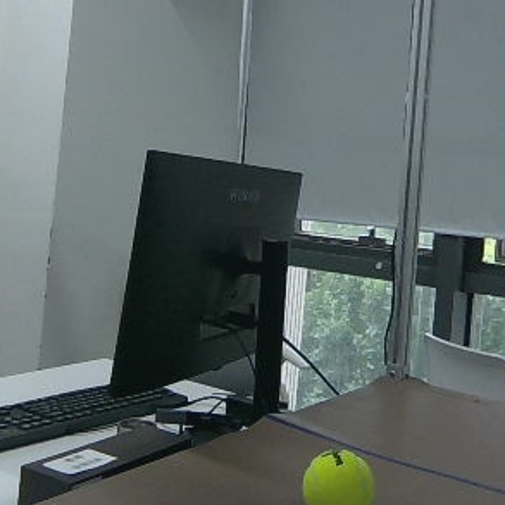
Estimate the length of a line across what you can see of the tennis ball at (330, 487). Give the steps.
Actual size ≈ 6.6 cm
Edge pixels: (302, 487), (373, 487)
Size in the image = 373 − 302 = 71 px
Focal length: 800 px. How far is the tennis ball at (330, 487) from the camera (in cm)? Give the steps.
Depth = focal length × actual size ÷ size in the image = 800 × 6.6 ÷ 71 = 74.4 cm
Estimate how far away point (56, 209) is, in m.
2.31
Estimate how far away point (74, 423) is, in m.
1.25
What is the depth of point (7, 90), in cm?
241.8
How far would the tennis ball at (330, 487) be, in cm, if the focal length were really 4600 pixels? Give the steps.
Depth = focal length × actual size ÷ size in the image = 4600 × 6.6 ÷ 71 = 427.6 cm
